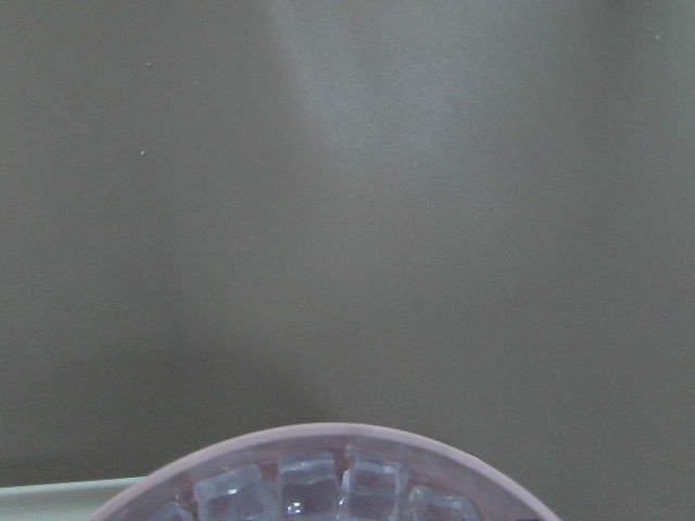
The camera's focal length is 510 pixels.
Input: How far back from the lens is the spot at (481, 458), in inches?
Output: 9.9 inches.
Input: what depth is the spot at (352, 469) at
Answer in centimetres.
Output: 20.1 centimetres.
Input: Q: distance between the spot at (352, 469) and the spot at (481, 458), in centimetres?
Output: 8.3 centimetres.
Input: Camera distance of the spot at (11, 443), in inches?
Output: 8.7 inches.
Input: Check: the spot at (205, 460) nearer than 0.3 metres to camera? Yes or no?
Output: Yes.
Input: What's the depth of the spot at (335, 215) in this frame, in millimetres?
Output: 279 millimetres.
